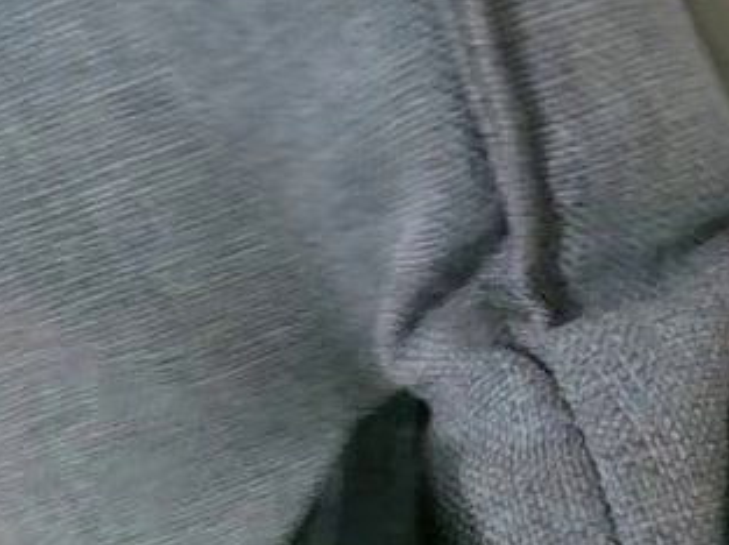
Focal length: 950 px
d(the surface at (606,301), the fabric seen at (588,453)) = 2cm
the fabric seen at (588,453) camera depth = 8cm
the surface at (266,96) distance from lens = 10cm
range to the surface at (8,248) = 11cm
